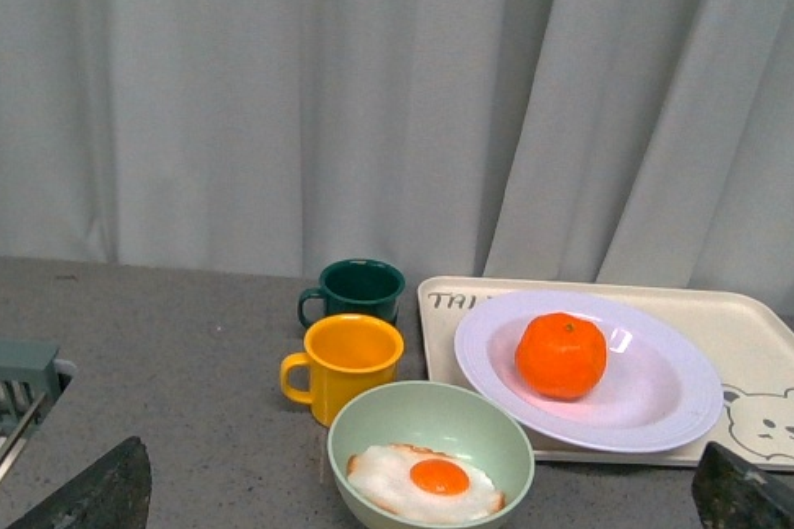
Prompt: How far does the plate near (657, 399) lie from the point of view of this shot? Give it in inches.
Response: 22.1 inches

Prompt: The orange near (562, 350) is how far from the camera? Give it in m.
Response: 0.528 meters

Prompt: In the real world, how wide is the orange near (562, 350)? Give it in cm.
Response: 7.1 centimeters

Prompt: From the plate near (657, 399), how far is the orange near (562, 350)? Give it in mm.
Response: 107 millimeters

